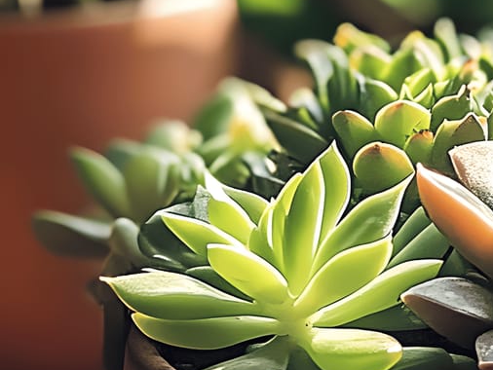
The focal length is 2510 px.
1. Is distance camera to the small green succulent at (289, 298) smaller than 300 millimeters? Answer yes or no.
no
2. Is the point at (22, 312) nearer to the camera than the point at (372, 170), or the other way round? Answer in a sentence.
The point at (372, 170) is the nearer one.
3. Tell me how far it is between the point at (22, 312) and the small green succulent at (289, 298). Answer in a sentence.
I get 300 millimeters.
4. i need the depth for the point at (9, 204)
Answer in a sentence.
It's roughly 833 millimeters from the lens.
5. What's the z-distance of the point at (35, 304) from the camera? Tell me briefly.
837 millimeters.
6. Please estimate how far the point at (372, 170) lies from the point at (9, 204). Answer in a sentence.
The distance is about 270 millimeters.
